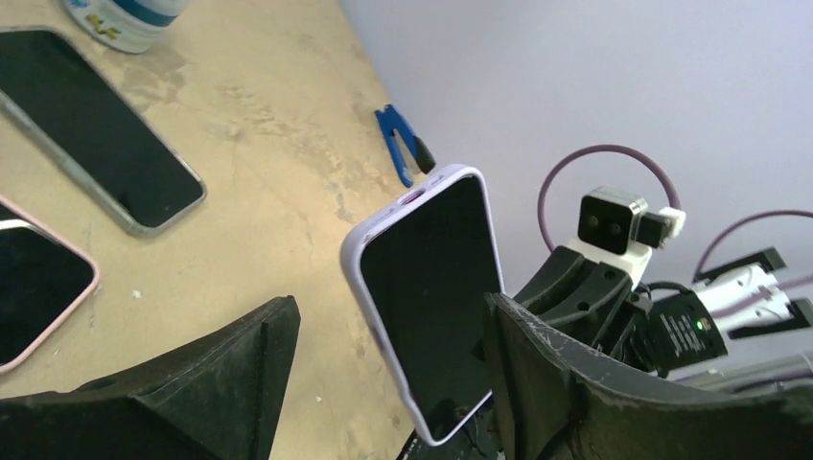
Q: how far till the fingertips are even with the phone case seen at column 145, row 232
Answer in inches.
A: 4.1
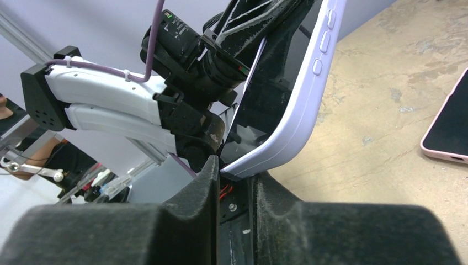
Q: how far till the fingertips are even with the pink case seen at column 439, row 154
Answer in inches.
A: 2.5
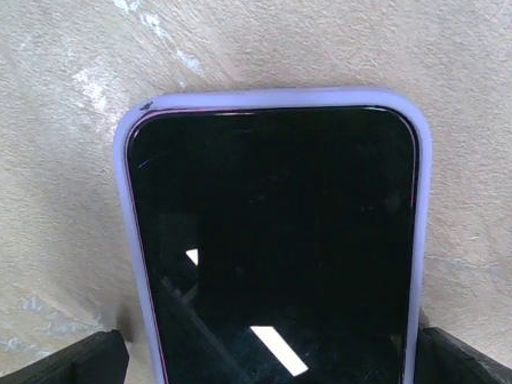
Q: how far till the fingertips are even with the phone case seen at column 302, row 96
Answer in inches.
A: 1.0
